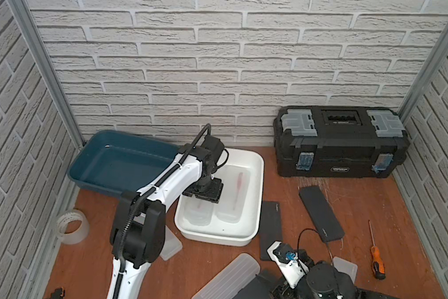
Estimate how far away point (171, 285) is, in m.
0.897
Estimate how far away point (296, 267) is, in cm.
62.6
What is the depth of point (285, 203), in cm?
107.3
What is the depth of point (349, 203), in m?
1.067
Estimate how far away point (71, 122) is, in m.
1.162
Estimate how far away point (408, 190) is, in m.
1.142
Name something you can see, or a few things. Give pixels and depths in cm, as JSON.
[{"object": "ribbed translucent pencil case", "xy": [221, 288], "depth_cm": 87.1}, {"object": "clear tape roll", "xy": [74, 238], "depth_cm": 95.7}, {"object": "black pencil case tilted", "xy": [324, 219], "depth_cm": 102.7}, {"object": "black plastic toolbox", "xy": [311, 142], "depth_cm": 101.3}, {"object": "orange handled screwdriver", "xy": [378, 265], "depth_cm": 90.1}]
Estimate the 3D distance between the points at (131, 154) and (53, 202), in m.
0.310
